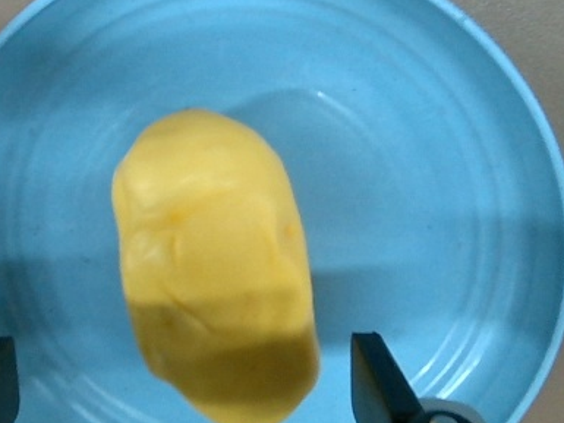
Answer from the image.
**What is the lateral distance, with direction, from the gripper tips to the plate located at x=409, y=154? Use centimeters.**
right 7.0

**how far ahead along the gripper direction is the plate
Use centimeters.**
2.1

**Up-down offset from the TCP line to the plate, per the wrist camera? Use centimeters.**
up 5.3

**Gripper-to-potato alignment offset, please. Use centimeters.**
right 0.9 / up 3.3

